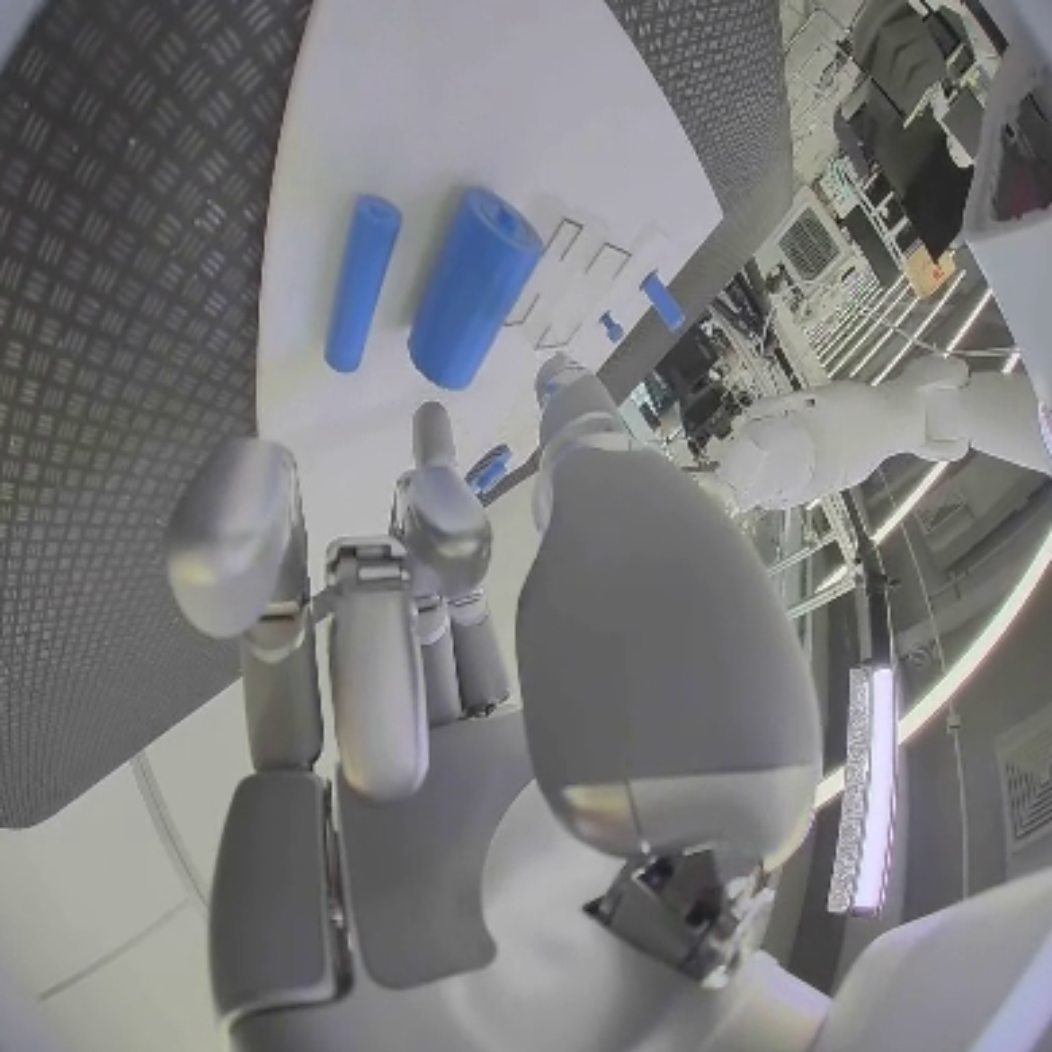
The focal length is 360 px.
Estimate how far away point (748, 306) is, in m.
0.677
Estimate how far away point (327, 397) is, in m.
0.145
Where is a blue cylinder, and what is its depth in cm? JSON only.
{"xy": [373, 227], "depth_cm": 8.3}
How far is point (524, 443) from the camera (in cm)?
44.4
